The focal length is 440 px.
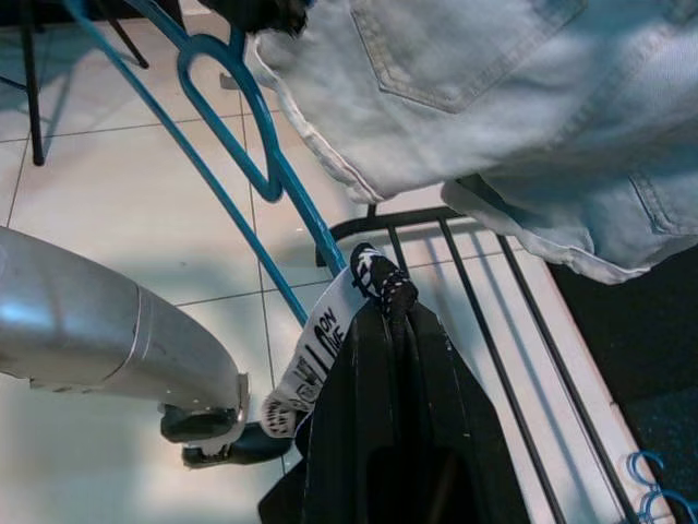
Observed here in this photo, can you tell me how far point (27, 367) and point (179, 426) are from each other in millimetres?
198

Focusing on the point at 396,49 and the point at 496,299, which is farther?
the point at 496,299

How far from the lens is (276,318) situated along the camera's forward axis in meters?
0.867

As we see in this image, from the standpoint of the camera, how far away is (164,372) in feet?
1.194

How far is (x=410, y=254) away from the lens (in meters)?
0.943

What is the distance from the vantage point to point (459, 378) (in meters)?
0.078

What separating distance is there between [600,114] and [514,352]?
66.0 cm

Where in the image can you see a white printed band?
[317,348]

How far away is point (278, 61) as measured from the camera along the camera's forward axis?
295 mm

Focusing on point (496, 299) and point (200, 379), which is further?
point (496, 299)

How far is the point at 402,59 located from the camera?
265 millimetres

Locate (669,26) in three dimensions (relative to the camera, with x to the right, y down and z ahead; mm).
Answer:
(152, -109, 210)

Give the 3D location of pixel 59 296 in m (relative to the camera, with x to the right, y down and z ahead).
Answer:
(-0.191, 0.026, 0.292)

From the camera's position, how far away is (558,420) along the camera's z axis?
0.761 meters

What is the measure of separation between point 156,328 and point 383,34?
0.274 meters

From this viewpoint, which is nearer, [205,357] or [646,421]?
[205,357]

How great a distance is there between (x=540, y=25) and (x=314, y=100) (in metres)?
0.142

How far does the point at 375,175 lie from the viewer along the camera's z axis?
0.302 meters
